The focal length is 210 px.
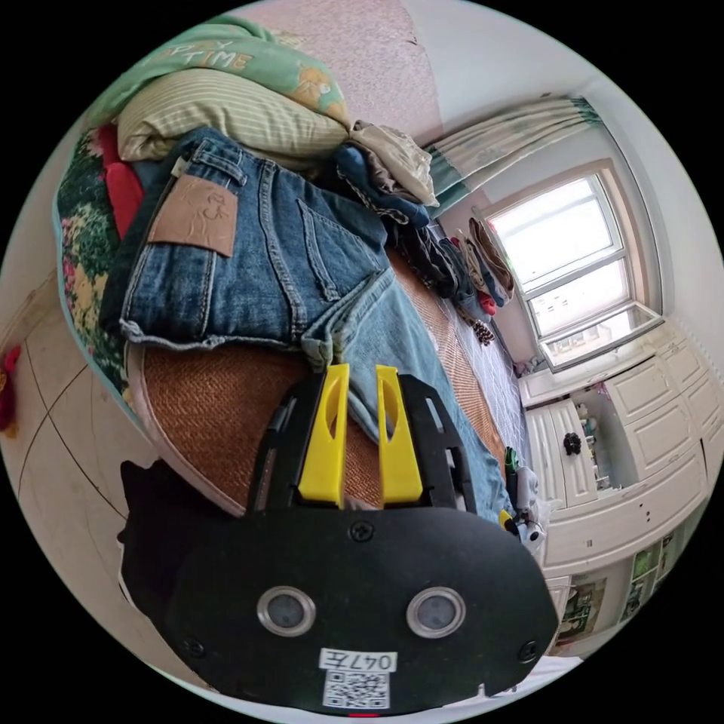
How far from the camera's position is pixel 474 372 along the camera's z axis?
970 millimetres

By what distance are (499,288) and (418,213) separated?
0.723 m

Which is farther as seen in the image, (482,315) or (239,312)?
(482,315)

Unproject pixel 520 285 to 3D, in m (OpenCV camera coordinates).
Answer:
(2.222, -1.155, 2.399)

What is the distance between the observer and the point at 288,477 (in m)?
0.065

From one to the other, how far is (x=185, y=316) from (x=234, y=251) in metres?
0.091

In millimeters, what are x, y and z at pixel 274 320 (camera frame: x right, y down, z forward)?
(-84, -42, 184)

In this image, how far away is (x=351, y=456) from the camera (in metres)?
0.247

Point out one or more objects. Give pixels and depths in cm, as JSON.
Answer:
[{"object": "woven mat", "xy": [203, 408], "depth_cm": 15.2}]

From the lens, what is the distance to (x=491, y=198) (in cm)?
172.8

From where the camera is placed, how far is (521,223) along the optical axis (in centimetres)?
198.8

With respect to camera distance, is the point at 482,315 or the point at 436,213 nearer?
the point at 482,315

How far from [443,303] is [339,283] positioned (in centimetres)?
70.5

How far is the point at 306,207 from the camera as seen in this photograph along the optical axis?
11.76 inches

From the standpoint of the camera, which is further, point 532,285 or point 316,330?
point 532,285

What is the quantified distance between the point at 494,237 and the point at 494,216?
0.281 m

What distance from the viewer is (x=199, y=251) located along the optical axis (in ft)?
0.424

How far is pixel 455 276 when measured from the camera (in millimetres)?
732
